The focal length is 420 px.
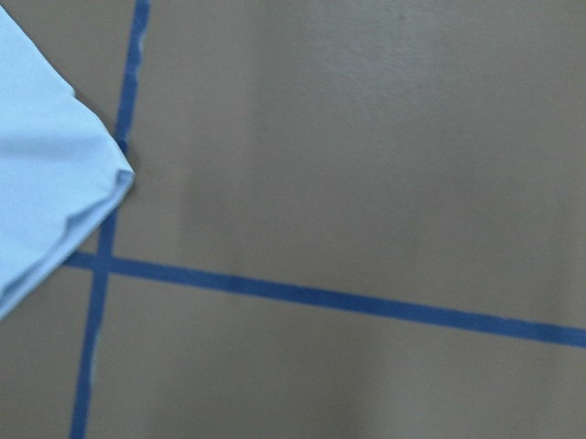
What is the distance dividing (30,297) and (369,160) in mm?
224

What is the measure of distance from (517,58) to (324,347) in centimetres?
20.0

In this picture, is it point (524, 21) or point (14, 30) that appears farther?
point (14, 30)

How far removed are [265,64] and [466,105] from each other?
121mm

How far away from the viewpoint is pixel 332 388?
0.244 m

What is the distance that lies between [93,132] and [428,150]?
0.202 m

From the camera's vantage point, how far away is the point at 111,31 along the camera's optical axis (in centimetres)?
26.6

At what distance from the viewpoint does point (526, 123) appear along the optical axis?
241mm

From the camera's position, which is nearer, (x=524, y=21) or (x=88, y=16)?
(x=524, y=21)

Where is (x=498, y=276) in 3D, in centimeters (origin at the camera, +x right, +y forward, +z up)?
(11.5, 23.9, -3.3)

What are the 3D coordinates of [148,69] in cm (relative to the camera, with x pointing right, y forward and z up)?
(-9.0, 26.2, 9.2)

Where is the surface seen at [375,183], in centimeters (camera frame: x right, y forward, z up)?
(4.8, 24.7, 2.0)

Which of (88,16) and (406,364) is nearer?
(406,364)

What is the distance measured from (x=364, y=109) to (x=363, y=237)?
75mm

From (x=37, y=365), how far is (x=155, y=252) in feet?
0.332

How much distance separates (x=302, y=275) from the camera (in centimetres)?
24.8

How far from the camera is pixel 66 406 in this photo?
256 millimetres

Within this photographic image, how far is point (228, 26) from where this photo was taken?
258 millimetres

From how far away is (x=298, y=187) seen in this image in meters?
0.250

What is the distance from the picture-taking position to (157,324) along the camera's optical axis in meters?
0.254

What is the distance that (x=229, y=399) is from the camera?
0.249m
